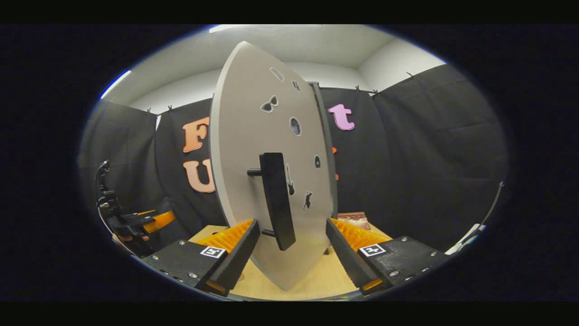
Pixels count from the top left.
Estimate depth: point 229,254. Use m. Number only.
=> 0.062
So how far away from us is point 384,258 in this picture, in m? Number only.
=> 0.043
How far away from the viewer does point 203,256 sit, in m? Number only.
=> 0.049
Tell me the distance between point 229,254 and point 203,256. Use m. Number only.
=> 0.017
